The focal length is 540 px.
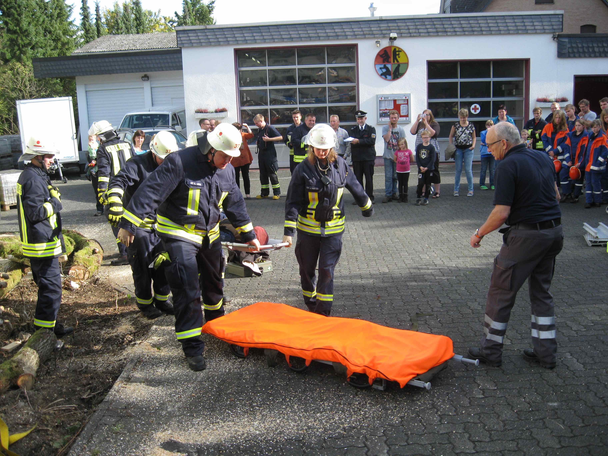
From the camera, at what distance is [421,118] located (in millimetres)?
12344

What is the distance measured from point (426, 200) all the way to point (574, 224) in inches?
125

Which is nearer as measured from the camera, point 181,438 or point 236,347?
point 181,438

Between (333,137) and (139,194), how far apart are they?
187 cm

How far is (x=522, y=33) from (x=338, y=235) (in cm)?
1524

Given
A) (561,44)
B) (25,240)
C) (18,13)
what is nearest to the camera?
(25,240)

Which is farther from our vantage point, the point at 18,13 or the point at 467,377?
the point at 18,13

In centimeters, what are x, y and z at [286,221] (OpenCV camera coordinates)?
(-17, -6, 538)

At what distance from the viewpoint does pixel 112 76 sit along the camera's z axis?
2448 cm

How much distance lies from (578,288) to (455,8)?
98.6 ft

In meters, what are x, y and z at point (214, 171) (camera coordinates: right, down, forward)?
(-0.78, -0.49, 4.73)

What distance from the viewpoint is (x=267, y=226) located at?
10211 mm

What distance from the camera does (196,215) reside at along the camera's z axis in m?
4.65

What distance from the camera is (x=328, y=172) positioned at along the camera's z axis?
5281 mm

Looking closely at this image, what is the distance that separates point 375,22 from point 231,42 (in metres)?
4.69

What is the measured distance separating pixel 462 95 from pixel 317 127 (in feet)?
48.4

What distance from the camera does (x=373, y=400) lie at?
156 inches

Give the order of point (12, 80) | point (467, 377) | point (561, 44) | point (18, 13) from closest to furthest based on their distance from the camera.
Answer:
point (467, 377), point (561, 44), point (12, 80), point (18, 13)

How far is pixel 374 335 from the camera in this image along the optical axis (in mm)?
4383

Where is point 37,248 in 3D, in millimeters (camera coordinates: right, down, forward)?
(-2629, 202, 5359)

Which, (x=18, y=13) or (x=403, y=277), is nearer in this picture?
(x=403, y=277)

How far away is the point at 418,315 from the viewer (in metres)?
5.45

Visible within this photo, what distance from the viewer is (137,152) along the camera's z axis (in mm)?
7816
